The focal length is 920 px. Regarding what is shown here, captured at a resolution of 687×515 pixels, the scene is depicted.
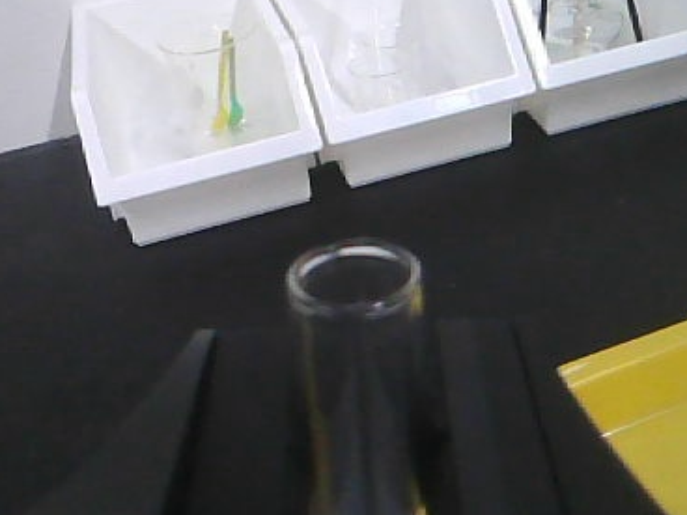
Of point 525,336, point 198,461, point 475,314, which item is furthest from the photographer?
point 475,314

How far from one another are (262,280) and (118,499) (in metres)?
0.534

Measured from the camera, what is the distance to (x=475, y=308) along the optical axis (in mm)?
556

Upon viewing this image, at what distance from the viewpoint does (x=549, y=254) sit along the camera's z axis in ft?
1.926

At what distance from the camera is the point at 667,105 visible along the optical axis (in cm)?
70.9

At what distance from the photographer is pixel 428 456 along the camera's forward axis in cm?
9.8

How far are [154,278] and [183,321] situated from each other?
5.7 centimetres

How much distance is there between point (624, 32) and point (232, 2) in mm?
331

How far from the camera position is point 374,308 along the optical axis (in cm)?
10.0

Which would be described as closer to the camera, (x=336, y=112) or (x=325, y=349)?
(x=325, y=349)

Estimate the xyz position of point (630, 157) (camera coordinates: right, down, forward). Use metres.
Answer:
(0.208, -0.072, 0.660)

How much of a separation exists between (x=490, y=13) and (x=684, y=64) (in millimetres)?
153

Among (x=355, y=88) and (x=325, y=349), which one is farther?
(x=355, y=88)

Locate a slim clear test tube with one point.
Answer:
(353, 290)

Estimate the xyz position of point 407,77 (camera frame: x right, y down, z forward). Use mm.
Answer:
(57, -158, 795)

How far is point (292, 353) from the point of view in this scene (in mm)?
102

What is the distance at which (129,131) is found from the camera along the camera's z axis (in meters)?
0.728

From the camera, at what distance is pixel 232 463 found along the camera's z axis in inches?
3.53
